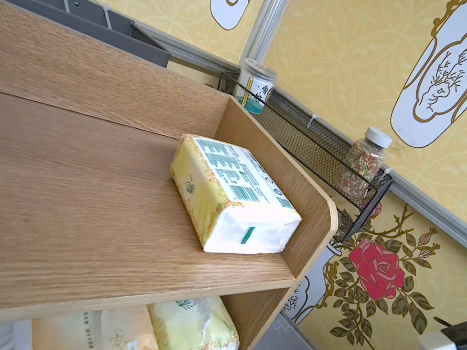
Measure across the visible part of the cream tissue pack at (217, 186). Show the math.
Real size ≈ 14.0 cm
Opposite edges: (181, 139), (267, 252)
Apparent size = √((267 - 181)² + (252 - 139)²) = 142 px
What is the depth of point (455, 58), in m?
0.536
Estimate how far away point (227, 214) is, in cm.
23.4
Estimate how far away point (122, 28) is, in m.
0.477
